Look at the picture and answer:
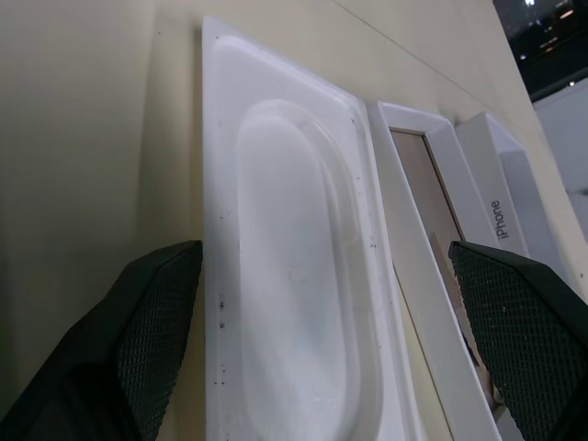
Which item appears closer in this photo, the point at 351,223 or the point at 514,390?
the point at 514,390

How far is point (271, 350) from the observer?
0.365ft

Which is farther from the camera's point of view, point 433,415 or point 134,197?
point 433,415

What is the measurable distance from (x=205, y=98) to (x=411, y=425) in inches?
5.71

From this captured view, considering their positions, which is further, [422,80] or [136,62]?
[422,80]

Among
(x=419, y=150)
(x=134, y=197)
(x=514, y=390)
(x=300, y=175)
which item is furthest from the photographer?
(x=419, y=150)

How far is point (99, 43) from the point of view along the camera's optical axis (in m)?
0.108

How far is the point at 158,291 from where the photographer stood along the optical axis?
0.231 feet

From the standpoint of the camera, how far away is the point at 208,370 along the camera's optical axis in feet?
0.293

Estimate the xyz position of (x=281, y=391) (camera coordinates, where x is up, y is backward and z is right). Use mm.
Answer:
(-52, -109, -4)

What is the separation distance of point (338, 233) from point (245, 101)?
0.066 metres

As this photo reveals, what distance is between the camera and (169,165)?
11.0 cm

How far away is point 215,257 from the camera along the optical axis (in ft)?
0.328

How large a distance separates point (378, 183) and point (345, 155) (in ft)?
0.071

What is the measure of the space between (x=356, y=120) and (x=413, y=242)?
6.9 centimetres

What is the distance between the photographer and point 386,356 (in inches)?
5.68

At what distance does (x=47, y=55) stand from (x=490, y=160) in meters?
0.285

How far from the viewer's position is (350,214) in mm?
162

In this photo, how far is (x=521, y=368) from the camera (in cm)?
7.1

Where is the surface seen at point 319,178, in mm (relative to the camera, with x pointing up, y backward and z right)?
(19, -159, 11)

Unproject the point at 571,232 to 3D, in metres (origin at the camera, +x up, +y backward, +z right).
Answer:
(-0.015, -0.520, 0.407)

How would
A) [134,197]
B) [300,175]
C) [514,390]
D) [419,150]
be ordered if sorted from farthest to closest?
[419,150], [300,175], [134,197], [514,390]

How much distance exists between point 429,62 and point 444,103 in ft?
0.143
